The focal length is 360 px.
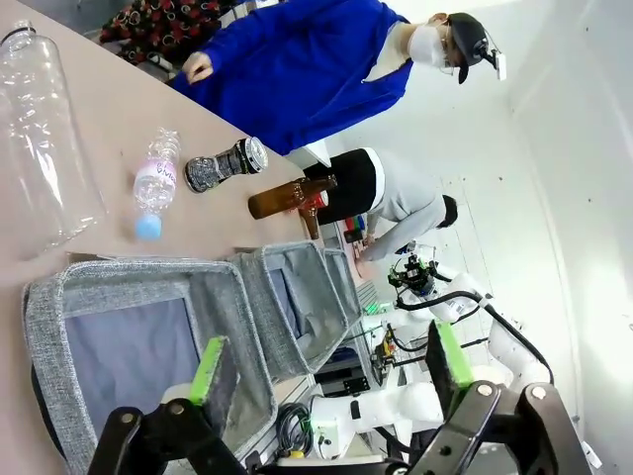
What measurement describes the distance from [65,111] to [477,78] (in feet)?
10.63

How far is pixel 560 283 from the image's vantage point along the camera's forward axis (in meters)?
2.71

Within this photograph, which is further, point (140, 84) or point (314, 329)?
point (314, 329)

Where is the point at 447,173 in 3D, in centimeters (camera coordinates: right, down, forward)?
(122.7, -65.1, 318.9)

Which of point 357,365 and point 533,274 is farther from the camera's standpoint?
point 533,274

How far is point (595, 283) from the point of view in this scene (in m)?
2.25

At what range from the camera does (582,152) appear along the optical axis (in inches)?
85.29

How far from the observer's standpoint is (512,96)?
2.90 m

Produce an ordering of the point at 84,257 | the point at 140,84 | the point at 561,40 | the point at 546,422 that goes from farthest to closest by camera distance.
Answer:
the point at 561,40 → the point at 140,84 → the point at 84,257 → the point at 546,422

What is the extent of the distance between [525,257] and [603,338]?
1045mm

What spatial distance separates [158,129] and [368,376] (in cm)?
179.5

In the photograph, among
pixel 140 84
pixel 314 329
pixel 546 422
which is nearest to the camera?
pixel 546 422

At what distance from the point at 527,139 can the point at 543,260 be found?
44.73 inches

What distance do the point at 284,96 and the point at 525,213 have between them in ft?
9.25

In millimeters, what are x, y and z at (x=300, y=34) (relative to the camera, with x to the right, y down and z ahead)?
(-44, -538, 819)

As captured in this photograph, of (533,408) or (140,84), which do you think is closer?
(533,408)

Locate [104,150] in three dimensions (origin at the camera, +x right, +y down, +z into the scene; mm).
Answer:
(-264, -114, 382)

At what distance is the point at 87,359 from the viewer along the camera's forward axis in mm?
285

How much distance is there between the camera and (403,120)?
10.645 ft

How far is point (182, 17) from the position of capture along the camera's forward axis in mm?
1101

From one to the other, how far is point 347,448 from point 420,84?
2.77 m

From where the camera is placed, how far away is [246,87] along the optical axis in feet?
2.89

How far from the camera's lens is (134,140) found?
0.44 meters
